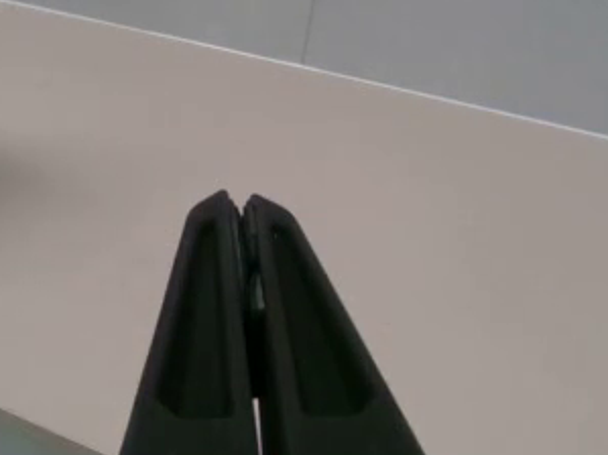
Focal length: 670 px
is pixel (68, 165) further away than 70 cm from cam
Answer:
No.
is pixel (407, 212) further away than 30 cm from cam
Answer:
Yes.
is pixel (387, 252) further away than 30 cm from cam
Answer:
Yes.
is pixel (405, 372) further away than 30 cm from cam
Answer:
Yes.
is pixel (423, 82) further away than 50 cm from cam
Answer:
Yes.
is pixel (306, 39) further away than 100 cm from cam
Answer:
No.
